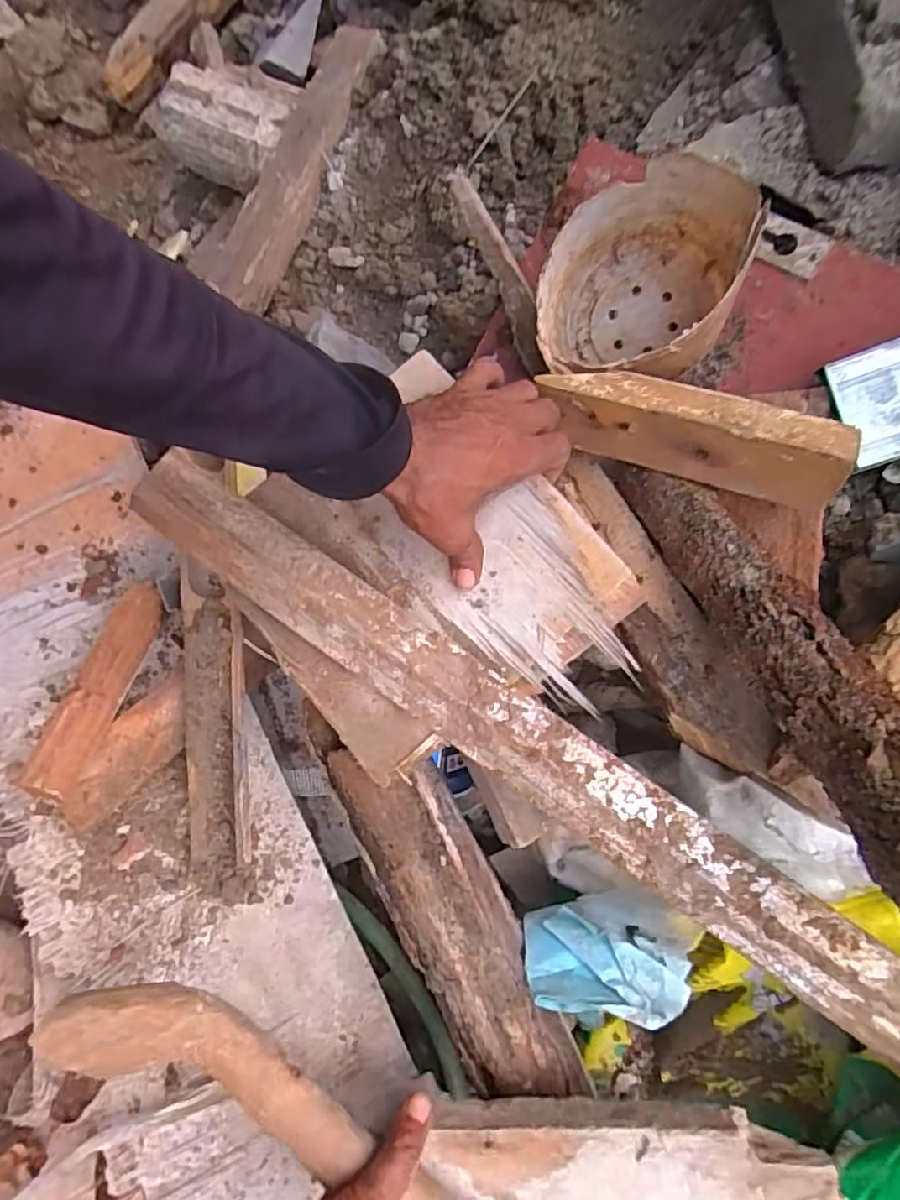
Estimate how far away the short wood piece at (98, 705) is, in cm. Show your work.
Endpoints: (156, 585), (37, 795)
Physical size: about 20.1 cm
Size in the image = sqrt((156 - 37)^2 + (795 - 585)^2) = 241 px
Focal length: about 630 px
Distance from the camera = focal length * physical size / size in the image = 630 * 20.1 / 241 = 52.5 cm
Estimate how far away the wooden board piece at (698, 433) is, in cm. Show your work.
Endpoints: (535, 384), (856, 465)
Physical size: about 22.2 cm
Size in the image = sqrt((856 - 535)^2 + (465 - 384)^2) = 331 px
Distance from the camera = focal length * physical size / size in the image = 630 * 22.2 / 331 = 42.3 cm
